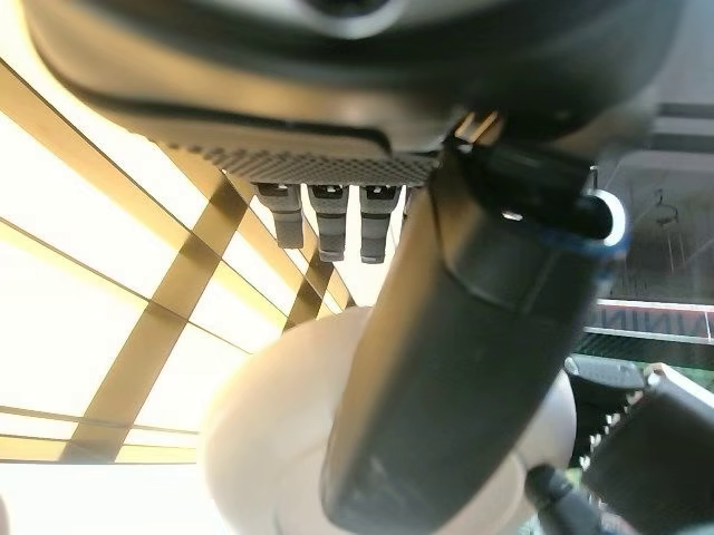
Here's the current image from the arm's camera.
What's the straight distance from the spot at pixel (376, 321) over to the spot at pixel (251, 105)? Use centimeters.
The 3D distance between the spot at pixel (376, 321) and the spot at pixel (251, 105) comes to 5.2 cm.

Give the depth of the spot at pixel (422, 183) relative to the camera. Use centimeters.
The depth at the spot at pixel (422, 183) is 7.9 cm.

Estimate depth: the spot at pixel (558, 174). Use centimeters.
The camera is separated from the spot at pixel (558, 174) by 6.1 cm.

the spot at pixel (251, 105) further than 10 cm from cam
No.

